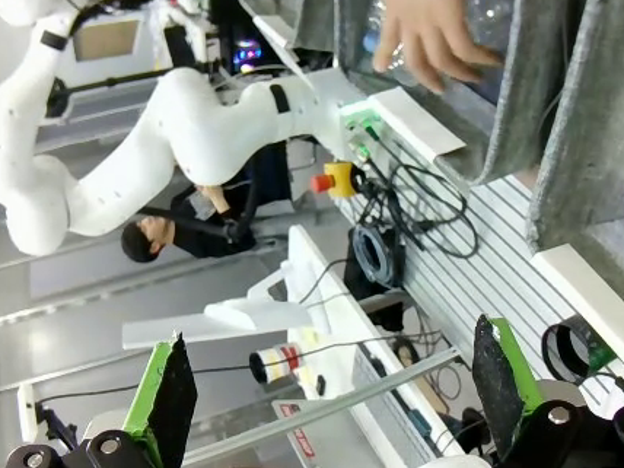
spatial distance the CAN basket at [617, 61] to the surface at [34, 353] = 345.1 cm
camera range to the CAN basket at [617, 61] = 31.6 cm
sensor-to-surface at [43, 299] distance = 331.8 cm
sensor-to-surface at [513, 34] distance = 34.2 cm
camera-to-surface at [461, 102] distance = 54.7 cm
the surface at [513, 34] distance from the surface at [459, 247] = 57.1 cm
